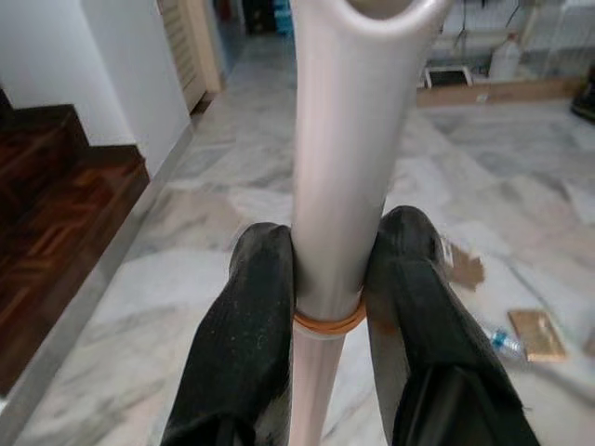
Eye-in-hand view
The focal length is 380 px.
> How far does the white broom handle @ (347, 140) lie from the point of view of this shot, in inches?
2.6
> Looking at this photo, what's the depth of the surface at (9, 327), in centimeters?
84.8
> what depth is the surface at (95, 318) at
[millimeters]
1069
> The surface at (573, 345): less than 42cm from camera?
no
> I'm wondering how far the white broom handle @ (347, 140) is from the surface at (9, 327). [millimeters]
1057
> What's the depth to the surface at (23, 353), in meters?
0.852
